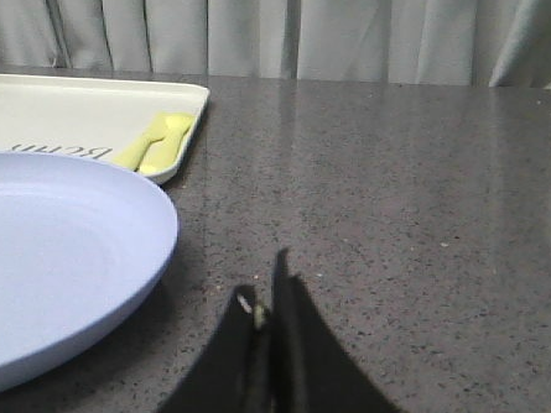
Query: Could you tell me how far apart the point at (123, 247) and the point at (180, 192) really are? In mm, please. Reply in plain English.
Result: About 97 mm.
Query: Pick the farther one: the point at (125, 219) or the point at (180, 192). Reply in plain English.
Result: My answer is the point at (180, 192).
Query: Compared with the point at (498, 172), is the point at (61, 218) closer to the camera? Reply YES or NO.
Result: YES
